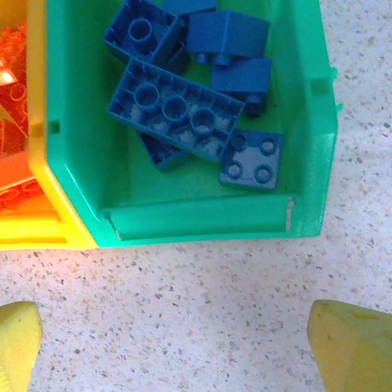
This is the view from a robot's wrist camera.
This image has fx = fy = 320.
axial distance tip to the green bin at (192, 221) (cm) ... 7.4
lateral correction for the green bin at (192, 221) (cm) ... 1.0 right
